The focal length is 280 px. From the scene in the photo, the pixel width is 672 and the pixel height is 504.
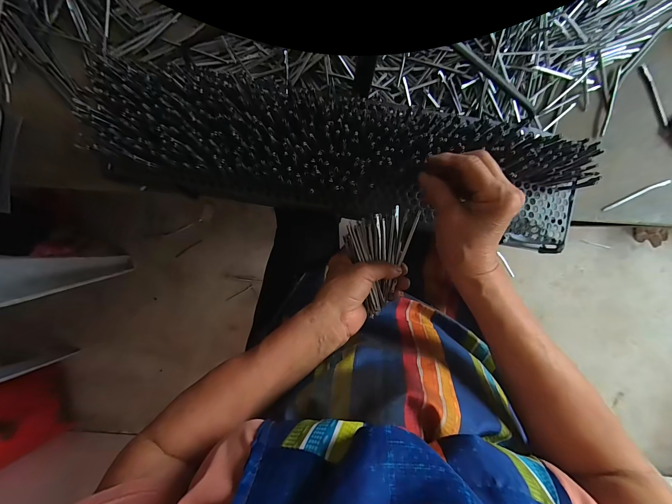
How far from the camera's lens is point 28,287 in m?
0.61

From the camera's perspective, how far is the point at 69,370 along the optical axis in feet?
2.88

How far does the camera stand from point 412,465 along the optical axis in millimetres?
158

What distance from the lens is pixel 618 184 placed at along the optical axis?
428mm

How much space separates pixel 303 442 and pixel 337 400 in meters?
0.07

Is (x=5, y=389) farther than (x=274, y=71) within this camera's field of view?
Yes

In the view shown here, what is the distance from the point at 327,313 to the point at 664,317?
4.299 ft

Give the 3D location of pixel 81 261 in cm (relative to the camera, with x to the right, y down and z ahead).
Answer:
(-65.5, 2.5, 72.7)

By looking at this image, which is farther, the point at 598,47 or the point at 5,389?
the point at 5,389

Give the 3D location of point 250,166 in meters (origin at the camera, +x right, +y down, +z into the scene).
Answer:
(-0.096, -0.096, 0.316)

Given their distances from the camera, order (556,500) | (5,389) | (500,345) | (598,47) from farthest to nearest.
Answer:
(5,389), (598,47), (500,345), (556,500)

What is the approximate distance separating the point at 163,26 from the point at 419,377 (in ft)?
1.92

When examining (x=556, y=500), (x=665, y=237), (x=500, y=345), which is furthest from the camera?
(x=665, y=237)

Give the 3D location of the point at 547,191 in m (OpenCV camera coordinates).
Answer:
(0.270, -0.078, 0.360)

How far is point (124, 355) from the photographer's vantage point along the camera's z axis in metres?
1.01

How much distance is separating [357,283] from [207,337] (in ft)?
2.66

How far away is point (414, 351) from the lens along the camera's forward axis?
0.31m

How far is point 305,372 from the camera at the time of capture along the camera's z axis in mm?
298

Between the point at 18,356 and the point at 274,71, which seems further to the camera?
the point at 18,356

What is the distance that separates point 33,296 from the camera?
0.63 meters

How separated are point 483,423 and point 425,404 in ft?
0.21

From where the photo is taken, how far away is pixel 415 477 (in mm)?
153

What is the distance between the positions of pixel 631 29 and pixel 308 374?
2.190 feet
